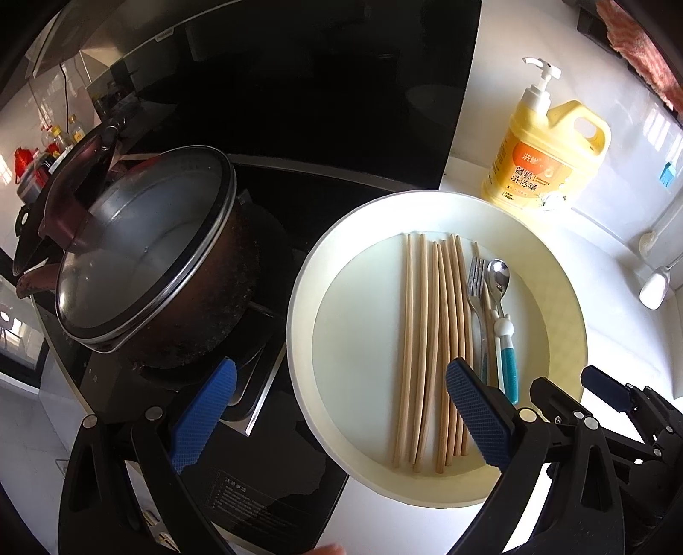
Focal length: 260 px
### Is pixel 255,137 more in the foreground than pixel 212,457? Answer yes or no.
No

### Pixel 142,319 is less than 8 centimetres from camera, true? Answer yes or no.
No

### Tell me how far into the scene pixel 280,318 sits, measured from the camera. I need it in centimeters. Round it. Digits only.
23

### Range to pixel 235,216? I need it in centimeters. Round it. Digits only.
17

### Pixel 533,129 is how far from the camera? I need it in centimeters. Round it. Digits only.
19

### What's the z-distance of pixel 510,331 from the camera? I need it in centimeters. Round it. Digits only.
22

